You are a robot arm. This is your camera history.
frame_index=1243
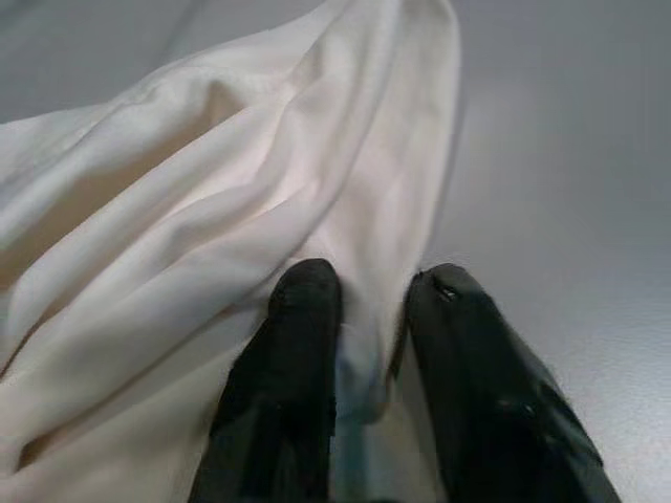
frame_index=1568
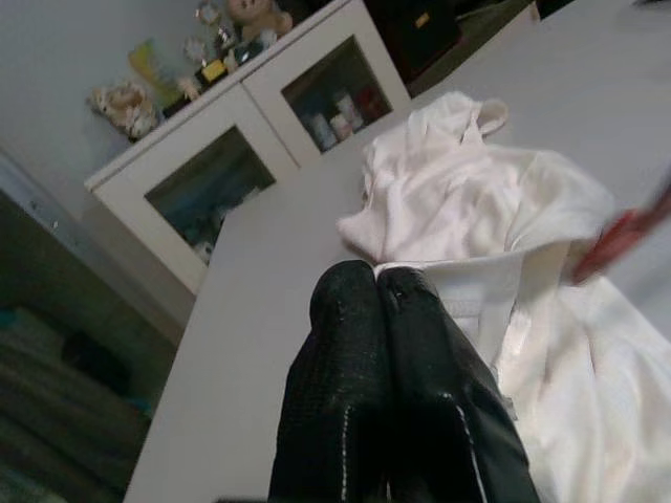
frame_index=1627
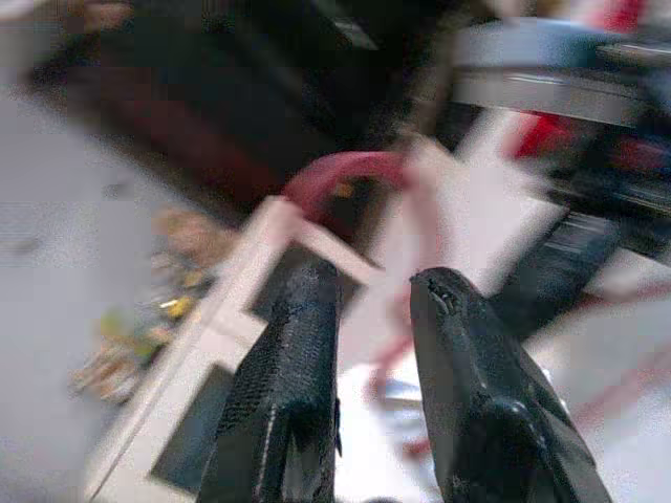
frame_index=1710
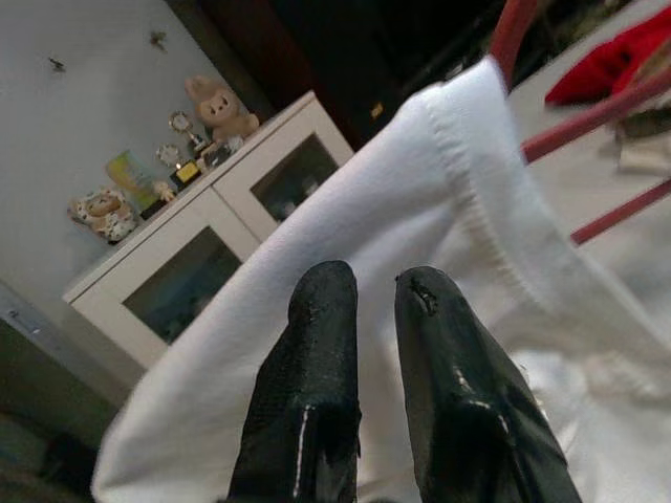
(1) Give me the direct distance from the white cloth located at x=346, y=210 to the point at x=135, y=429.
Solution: about 3.2 inches
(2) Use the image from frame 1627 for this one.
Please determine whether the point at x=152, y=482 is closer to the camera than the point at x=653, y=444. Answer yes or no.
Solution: no
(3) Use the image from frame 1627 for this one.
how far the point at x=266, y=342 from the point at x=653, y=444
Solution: about 11.3 inches
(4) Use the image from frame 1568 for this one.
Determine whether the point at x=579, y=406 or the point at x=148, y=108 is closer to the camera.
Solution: the point at x=579, y=406
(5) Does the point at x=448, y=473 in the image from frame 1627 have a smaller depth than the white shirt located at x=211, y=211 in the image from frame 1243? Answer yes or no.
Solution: yes
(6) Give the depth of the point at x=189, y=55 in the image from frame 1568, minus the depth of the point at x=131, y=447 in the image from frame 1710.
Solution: 42.1 inches
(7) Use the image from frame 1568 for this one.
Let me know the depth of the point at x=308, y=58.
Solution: about 39.4 inches
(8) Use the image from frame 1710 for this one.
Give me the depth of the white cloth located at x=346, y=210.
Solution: about 4.1 inches
